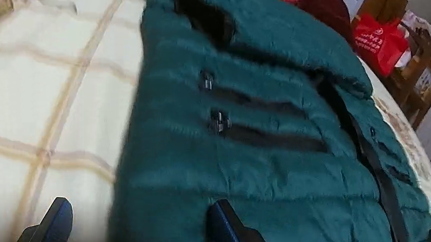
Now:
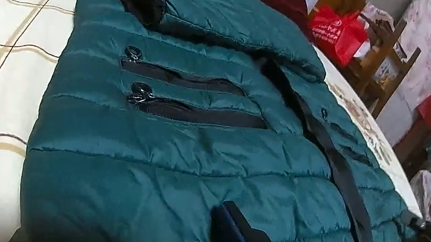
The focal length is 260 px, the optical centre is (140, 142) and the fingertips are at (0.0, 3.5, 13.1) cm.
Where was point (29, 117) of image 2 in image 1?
[113, 138]
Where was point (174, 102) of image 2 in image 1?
[247, 129]
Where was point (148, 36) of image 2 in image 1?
[218, 57]
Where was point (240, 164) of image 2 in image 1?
[306, 189]
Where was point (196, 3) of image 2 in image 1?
[260, 23]
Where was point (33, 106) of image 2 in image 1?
[115, 128]
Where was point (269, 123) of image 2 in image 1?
[329, 146]
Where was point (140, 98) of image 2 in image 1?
[220, 126]
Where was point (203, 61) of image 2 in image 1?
[269, 83]
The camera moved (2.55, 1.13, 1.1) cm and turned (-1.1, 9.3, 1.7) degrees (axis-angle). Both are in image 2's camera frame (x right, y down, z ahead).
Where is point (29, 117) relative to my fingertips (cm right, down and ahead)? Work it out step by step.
In image 1: (113, 138)
Lens distortion: too large to triangulate
Depth by eye: about 15.2 cm
Right of the camera: about -7.0 cm
Down from the camera: about -1.6 cm
Offset = (right, down, depth) - fingertips = (-7.0, -1.6, 15.2) - (0.0, 3.5, 13.1) = (-7.0, -5.1, 2.1) cm
Is that point where the fingertips would close? no
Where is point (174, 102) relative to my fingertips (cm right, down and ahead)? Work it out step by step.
In image 1: (247, 129)
Lens distortion: too large to triangulate
Depth by eye: about 16.8 cm
Right of the camera = (x - centre x) * depth / focal length = (174 - 140) * 16.8 / 260 = 2.2 cm
Down from the camera = (y - centre y) * depth / focal length = (102 - 142) * 16.8 / 260 = -2.6 cm
Offset = (right, down, depth) - fingertips = (2.2, -2.6, 16.8) - (0.0, 3.5, 13.1) = (2.2, -6.1, 3.7) cm
Is that point where the fingertips would close? no
